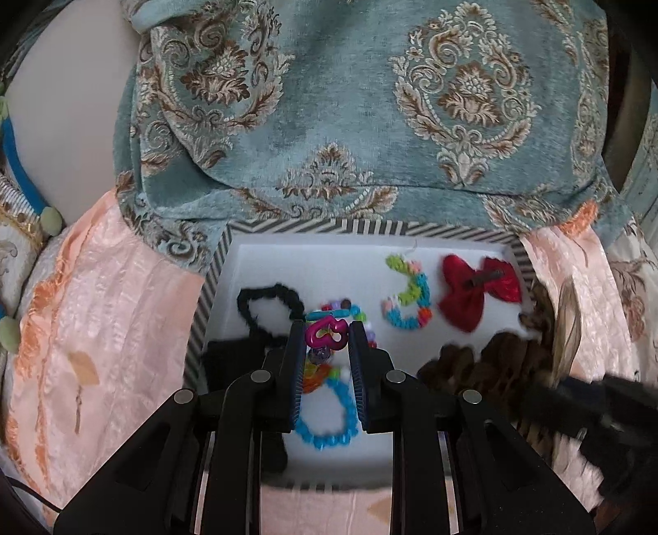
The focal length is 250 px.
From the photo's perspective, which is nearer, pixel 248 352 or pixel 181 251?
pixel 248 352

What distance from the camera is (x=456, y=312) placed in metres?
0.21

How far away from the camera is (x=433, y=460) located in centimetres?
4.4

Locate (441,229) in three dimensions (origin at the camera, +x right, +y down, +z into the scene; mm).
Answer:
(119, -42, 242)

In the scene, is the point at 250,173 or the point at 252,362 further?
the point at 250,173

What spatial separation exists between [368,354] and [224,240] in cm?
19.2

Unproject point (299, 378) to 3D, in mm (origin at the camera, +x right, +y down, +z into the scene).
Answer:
(-10, 39, 85)

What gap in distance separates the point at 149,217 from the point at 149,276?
0.08 m

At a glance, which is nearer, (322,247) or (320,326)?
(320,326)

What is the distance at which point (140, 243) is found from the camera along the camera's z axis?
271 millimetres

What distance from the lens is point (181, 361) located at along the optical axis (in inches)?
7.80

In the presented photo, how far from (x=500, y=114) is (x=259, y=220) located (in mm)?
328

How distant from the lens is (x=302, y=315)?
215 millimetres

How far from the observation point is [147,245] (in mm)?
270

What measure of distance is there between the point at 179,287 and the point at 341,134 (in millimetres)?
246

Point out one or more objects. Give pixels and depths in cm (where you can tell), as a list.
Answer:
- peach quilted bedspread (103, 309)
- black pouch (230, 358): 17.1 cm
- red bow clip (477, 290): 22.2 cm
- teal damask cloth (350, 103): 23.6 cm
- black scrunchie (267, 303): 22.5 cm
- magenta clip (325, 332)

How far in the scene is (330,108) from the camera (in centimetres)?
24.0

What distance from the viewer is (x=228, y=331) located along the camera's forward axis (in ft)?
0.69
